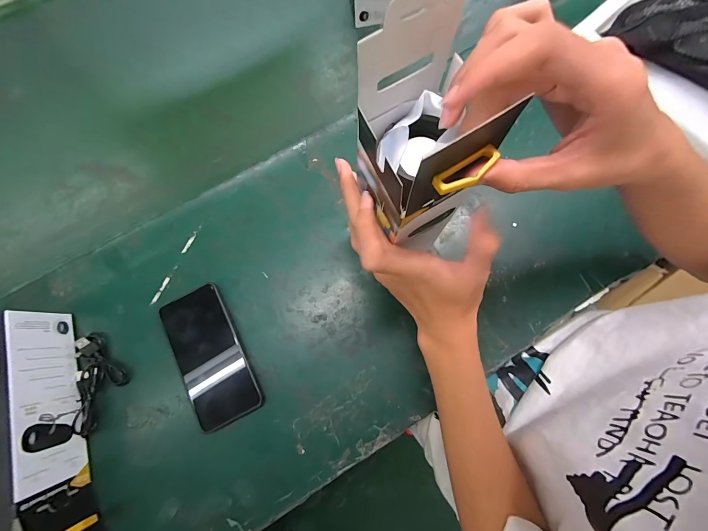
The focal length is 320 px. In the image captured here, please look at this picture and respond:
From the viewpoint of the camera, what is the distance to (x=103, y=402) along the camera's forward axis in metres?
0.378

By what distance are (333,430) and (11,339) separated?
1.183 ft

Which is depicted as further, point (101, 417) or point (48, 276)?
point (48, 276)

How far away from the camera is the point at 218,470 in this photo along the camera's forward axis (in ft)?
1.184

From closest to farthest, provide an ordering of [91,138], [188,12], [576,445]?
[576,445] → [91,138] → [188,12]

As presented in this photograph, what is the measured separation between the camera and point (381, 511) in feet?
3.484

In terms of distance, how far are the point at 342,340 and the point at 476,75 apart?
30.9cm

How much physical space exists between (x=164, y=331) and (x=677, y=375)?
19.81 inches

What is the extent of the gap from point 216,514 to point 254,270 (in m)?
0.277

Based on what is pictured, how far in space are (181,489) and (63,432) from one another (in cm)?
14.6

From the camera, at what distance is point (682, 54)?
1.425ft

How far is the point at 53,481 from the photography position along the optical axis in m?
0.331

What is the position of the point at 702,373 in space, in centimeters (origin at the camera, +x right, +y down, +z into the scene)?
(25.1, 7.8, 22.8)

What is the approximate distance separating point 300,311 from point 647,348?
0.372m

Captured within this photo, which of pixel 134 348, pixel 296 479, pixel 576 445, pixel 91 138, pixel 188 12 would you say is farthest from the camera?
pixel 188 12

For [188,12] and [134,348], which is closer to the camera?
[134,348]

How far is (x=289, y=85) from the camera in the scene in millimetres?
485

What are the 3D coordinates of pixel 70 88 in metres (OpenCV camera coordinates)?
(-0.481, -0.301, 0.538)

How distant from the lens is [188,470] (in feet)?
1.197

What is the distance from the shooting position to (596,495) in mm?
212

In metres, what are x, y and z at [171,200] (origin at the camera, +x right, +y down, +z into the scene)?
(-0.256, -0.092, 0.445)

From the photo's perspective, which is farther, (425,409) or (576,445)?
(425,409)

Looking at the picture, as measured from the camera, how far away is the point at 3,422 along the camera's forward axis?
12.50 inches
